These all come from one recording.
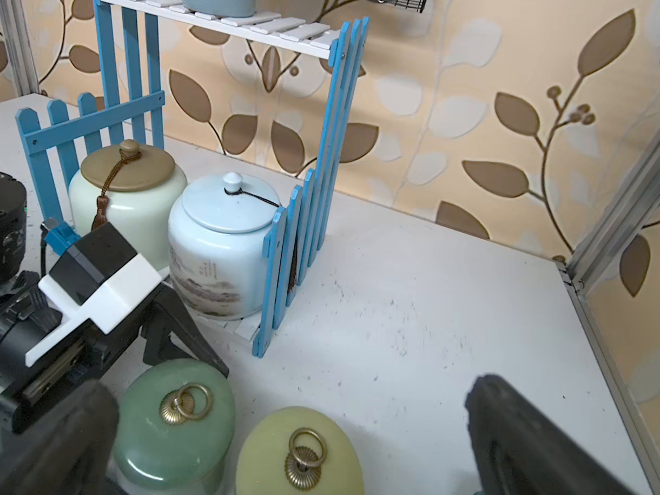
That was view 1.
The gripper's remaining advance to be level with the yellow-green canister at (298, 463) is 6.5 centimeters.
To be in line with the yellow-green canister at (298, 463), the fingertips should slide 0.6 centimeters right.
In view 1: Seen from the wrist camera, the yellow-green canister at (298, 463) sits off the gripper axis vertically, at 14.3 centimeters down.
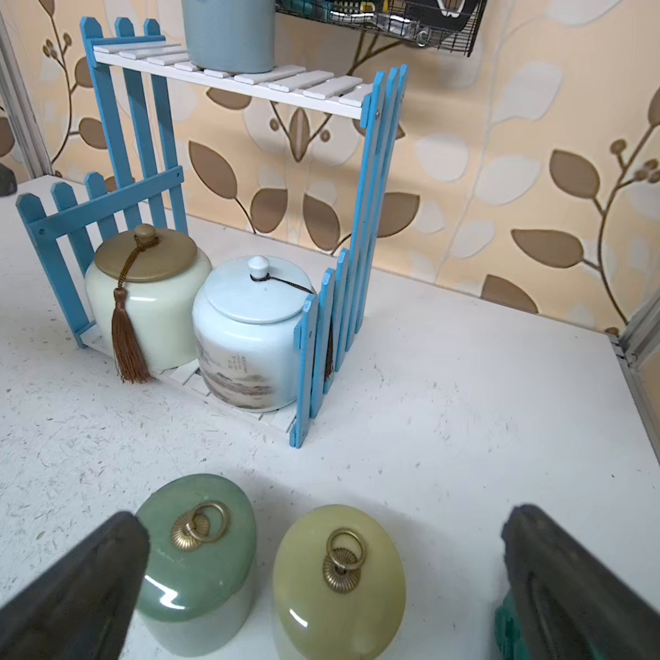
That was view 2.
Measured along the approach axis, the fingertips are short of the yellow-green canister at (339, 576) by 6.5 centimeters.
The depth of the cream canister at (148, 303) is 35.5 centimeters.
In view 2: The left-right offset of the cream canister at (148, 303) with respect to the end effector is 16.7 centimeters left.
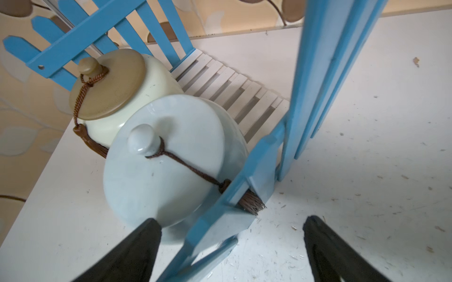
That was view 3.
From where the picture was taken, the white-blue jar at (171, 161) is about 11.7 centimeters away.
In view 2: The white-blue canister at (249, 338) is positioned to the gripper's left.
